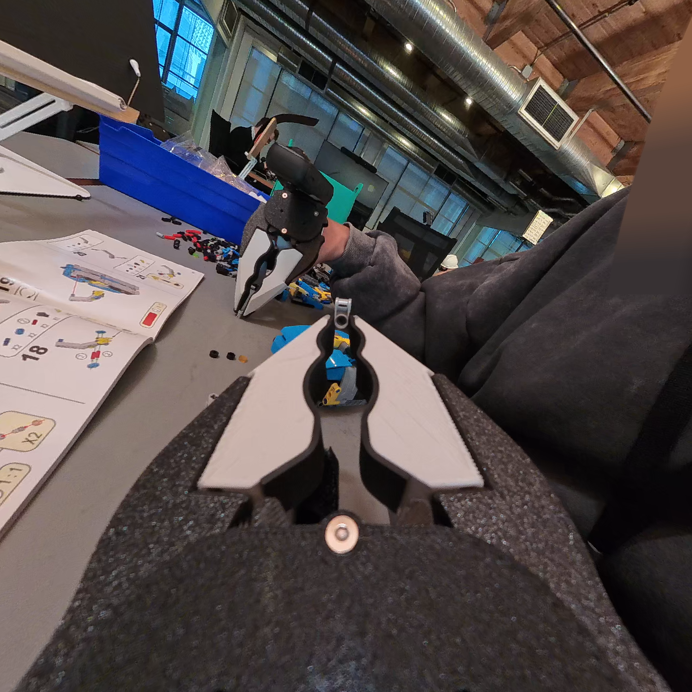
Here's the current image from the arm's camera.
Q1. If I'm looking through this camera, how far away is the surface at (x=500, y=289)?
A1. Roughly 35.8 cm.

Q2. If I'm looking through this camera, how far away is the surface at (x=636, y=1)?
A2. Roughly 238.6 cm.

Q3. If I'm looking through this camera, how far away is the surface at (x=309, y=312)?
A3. Roughly 48.9 cm.

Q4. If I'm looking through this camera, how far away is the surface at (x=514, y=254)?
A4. Roughly 40.9 cm.

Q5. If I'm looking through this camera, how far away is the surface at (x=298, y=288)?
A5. Roughly 53.2 cm.

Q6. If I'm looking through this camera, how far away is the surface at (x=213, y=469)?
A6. Roughly 6.6 cm.

